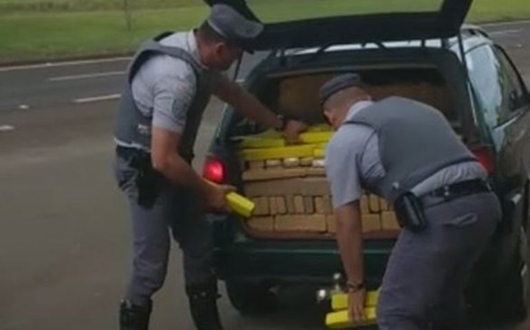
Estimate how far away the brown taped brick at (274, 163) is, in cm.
693.8
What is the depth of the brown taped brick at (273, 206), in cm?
692.6
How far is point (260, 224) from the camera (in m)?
6.922
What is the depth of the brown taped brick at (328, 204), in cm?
683.6
